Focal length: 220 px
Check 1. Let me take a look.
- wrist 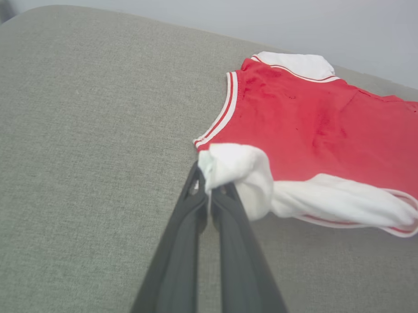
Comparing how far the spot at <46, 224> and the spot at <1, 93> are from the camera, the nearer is the spot at <46, 224>.
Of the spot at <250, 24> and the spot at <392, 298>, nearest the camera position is the spot at <392, 298>.
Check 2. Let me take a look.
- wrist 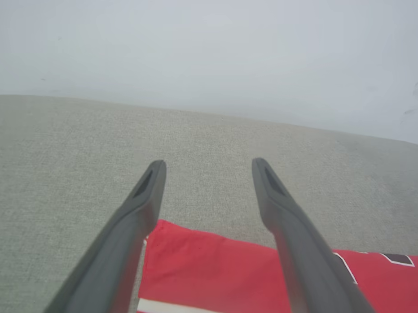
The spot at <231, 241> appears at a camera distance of 22 cm.
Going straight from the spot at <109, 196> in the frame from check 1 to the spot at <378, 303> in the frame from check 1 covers 28 cm.
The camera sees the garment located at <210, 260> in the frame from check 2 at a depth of 20 cm.
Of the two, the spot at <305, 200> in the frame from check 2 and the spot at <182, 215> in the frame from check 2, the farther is the spot at <305, 200> in the frame from check 2.
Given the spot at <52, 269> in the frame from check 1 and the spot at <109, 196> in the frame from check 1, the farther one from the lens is the spot at <109, 196> in the frame from check 1.
